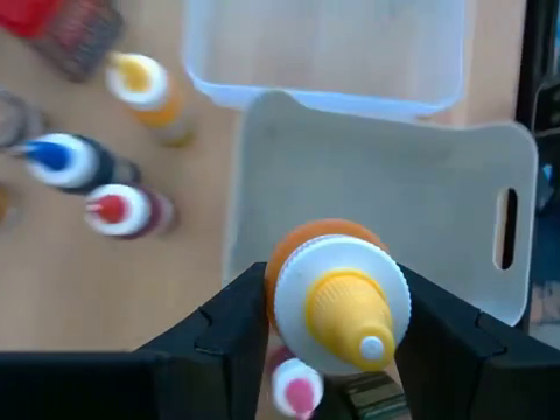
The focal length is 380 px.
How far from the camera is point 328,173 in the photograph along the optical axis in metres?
0.31

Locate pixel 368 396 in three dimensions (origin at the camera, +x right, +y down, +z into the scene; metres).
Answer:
(0.064, 0.134, 0.268)

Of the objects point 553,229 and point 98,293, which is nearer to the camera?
point 98,293

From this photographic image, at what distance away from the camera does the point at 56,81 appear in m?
0.29

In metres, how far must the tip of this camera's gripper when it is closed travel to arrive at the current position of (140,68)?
0.15

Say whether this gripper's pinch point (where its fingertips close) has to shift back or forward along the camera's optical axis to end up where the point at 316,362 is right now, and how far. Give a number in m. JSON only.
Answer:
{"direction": "back", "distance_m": 0.035}

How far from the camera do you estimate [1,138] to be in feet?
0.78

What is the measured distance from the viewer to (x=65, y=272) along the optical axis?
288 mm

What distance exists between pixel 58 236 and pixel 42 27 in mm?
145

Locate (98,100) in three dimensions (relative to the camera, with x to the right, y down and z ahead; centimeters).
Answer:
(-14.0, -8.4, 29.5)

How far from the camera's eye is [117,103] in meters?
0.30

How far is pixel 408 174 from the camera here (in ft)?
1.04

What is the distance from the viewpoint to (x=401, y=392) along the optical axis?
26.2 centimetres

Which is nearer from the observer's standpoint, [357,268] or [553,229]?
[357,268]

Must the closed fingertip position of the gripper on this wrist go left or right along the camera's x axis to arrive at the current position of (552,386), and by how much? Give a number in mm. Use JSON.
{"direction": "right", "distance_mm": 19}

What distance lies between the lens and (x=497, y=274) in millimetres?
247

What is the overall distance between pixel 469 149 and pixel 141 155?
0.25 m

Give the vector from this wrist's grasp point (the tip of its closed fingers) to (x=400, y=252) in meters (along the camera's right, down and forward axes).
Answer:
(0.089, 0.016, 0.206)

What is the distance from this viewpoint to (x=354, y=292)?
0.07 metres

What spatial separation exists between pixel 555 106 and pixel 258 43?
0.25 meters

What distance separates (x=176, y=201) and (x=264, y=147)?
0.08m

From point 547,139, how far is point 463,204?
0.331 feet

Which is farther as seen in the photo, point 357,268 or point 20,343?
point 20,343

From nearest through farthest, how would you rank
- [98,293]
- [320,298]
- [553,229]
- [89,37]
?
[320,298] < [89,37] < [98,293] < [553,229]

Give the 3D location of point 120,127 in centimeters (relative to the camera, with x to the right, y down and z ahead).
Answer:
(-12.4, -6.4, 29.7)

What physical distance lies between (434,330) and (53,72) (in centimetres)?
32.6

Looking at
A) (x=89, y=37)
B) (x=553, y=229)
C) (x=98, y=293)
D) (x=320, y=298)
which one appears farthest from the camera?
(x=553, y=229)
